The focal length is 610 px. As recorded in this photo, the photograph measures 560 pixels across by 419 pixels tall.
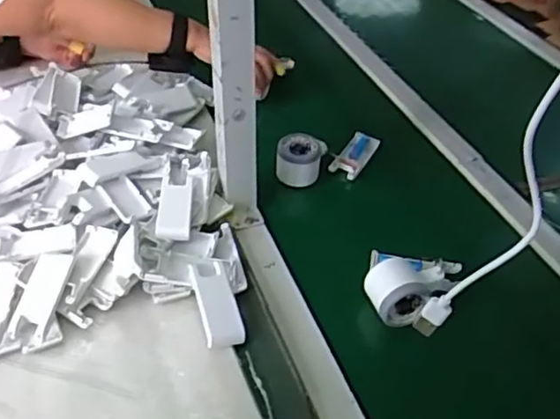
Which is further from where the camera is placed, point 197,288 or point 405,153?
point 405,153

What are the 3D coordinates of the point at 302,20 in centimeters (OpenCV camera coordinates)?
(4.5, -38.1, 123.9)

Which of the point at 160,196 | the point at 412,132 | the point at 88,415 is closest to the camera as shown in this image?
the point at 88,415

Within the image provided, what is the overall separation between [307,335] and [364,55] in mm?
713

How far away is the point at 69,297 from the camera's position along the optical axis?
64.2 cm

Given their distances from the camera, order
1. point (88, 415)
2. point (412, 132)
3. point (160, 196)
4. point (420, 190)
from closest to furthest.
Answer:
point (88, 415)
point (160, 196)
point (420, 190)
point (412, 132)

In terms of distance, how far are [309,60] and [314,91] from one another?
4.03 inches

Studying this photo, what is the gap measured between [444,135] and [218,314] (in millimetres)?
505

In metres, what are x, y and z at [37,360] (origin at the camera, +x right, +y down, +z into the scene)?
(-0.238, 0.148, 0.604)

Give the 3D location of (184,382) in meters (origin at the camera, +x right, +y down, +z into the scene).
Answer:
(-0.091, 0.166, 0.591)

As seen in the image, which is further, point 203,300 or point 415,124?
point 415,124

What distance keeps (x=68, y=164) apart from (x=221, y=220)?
207 mm

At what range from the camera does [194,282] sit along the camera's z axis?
0.667 meters

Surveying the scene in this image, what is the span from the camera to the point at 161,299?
25.99 inches

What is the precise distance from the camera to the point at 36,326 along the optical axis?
0.628m

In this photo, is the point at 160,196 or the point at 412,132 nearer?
the point at 160,196

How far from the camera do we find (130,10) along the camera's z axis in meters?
0.945

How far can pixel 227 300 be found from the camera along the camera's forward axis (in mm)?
655

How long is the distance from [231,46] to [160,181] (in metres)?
0.203

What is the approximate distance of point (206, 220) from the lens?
2.441ft

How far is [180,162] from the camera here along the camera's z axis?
0.801 m

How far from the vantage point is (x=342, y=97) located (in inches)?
42.53

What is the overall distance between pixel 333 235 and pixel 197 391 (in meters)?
0.299
